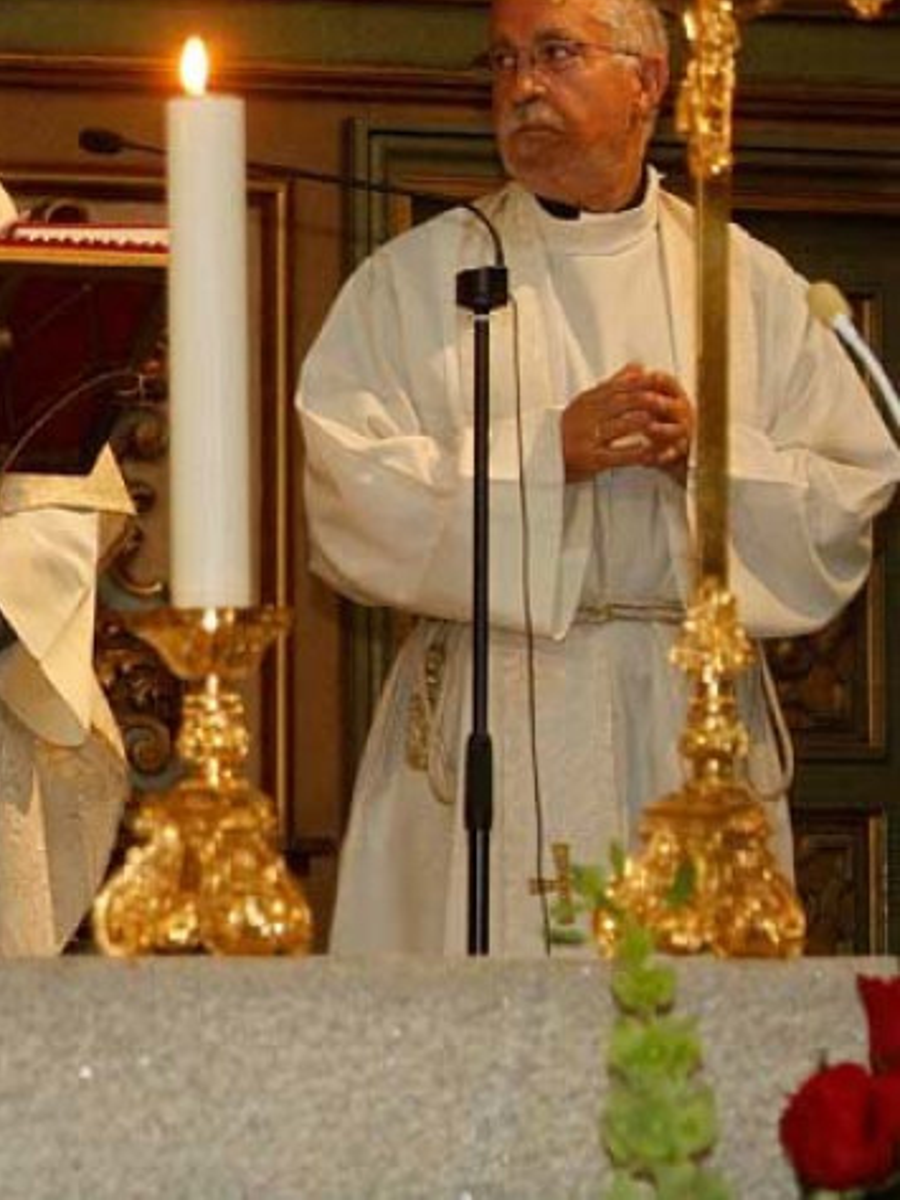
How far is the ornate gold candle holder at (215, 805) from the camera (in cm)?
770.7
